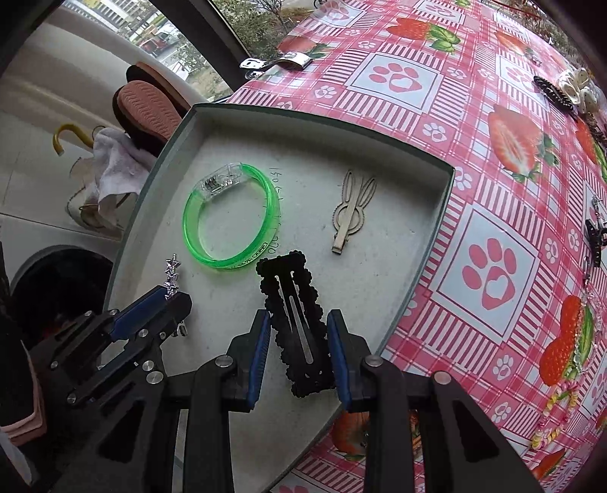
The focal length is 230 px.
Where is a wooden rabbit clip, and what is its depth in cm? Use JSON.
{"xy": [348, 216], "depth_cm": 13.9}
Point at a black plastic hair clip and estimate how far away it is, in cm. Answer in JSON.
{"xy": [294, 308], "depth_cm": 12.7}
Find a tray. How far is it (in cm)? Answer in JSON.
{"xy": [310, 153], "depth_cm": 15.4}
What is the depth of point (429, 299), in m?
0.125
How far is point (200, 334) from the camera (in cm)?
16.5
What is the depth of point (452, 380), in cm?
6.3
